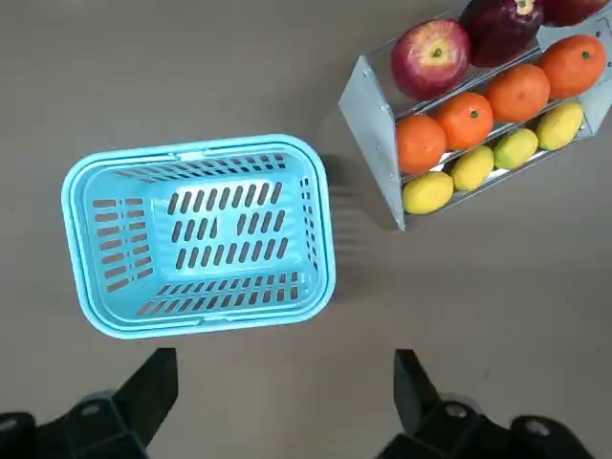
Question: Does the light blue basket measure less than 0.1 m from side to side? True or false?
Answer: False.

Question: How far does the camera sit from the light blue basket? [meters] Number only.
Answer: 0.631

